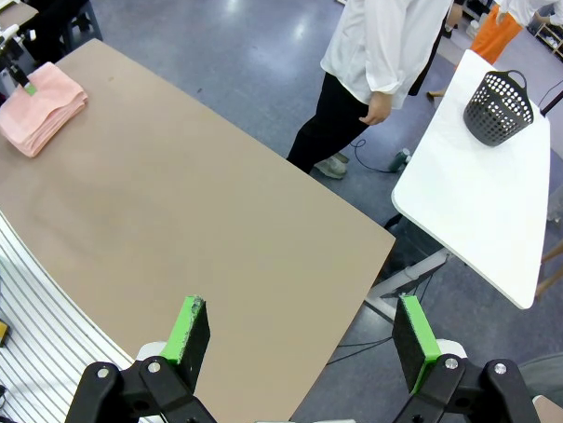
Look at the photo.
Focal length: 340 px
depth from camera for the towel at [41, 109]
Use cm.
72.7 cm.
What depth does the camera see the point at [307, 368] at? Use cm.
65.1 cm.
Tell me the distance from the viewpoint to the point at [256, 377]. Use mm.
625 mm.
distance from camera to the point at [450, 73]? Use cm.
275.8 cm.
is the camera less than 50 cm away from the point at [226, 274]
No.
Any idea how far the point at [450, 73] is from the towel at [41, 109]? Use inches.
127.0 in.
